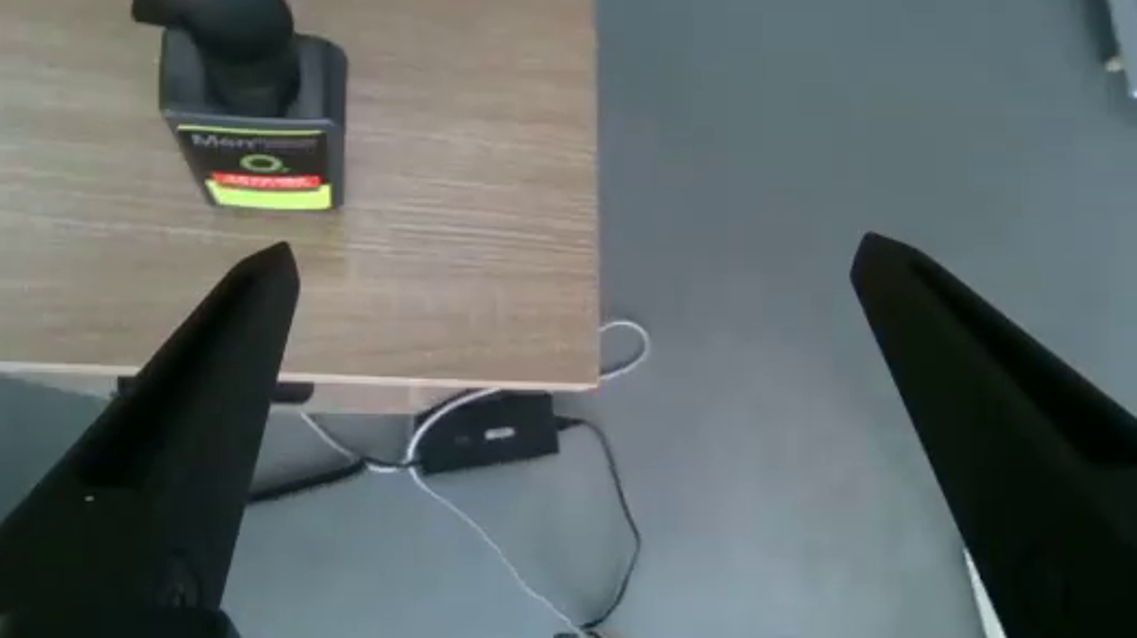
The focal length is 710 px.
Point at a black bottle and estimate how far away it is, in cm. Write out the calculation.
Location: (253, 75)
Endpoints: (160, 93), (345, 93)
Size in the image = 345 - 160 = 185 px
Physical size ≈ 6.2 cm
Depth = focal length · physical size / size in the image = 710 · 6.2 / 185 = 23.8 cm
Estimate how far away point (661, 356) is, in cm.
120.4
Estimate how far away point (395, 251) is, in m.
0.358
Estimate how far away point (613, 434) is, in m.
1.150
